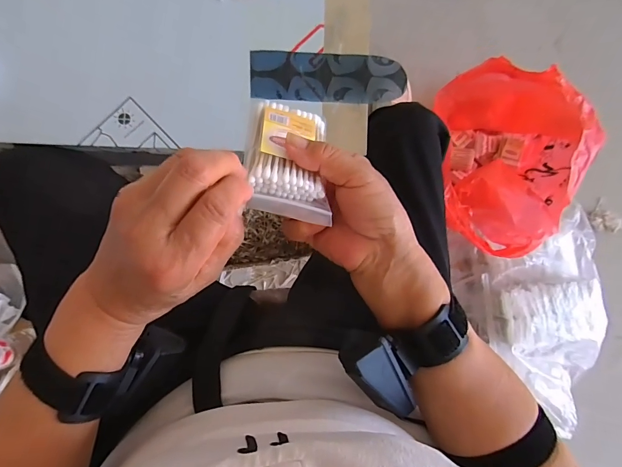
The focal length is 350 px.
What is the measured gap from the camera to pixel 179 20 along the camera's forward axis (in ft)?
1.407

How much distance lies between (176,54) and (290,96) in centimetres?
14.6

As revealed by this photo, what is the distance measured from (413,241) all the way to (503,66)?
630mm

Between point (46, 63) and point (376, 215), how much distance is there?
0.438 meters

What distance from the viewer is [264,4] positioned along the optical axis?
1.420ft

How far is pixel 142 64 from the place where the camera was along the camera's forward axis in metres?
0.426

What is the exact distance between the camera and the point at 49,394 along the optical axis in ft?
0.721

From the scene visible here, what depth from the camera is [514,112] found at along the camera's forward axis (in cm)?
84.2

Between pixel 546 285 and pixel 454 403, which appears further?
pixel 546 285

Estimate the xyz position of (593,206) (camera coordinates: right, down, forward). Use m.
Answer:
(0.745, -0.071, 0.920)

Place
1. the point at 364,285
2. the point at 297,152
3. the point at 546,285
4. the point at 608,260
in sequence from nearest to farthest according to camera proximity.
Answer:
the point at 297,152 → the point at 364,285 → the point at 546,285 → the point at 608,260

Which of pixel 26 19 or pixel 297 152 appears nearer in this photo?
pixel 297 152

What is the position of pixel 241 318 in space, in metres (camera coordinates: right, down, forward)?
(-0.072, 0.088, 0.366)

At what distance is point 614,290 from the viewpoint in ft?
4.073

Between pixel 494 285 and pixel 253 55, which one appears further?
pixel 494 285

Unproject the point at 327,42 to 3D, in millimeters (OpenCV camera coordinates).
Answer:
(20, -237, 440)

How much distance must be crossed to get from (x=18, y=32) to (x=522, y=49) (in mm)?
1035

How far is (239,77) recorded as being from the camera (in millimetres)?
433

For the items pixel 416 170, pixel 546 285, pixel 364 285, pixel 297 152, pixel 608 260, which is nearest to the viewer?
pixel 297 152

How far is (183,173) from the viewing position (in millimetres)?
180

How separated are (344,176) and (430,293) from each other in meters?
0.101

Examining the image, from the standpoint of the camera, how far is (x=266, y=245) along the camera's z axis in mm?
814

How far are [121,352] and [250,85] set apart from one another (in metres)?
0.332
